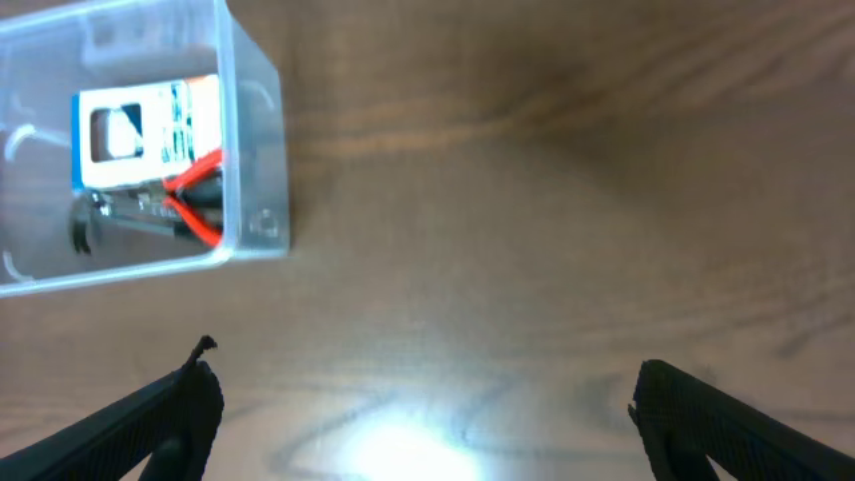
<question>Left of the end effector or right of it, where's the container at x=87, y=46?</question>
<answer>left</answer>
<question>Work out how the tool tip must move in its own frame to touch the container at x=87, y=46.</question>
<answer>0.251 meters left, 0.069 meters up, 0.274 meters forward</answer>
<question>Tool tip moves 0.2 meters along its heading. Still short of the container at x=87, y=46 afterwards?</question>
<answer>yes</answer>
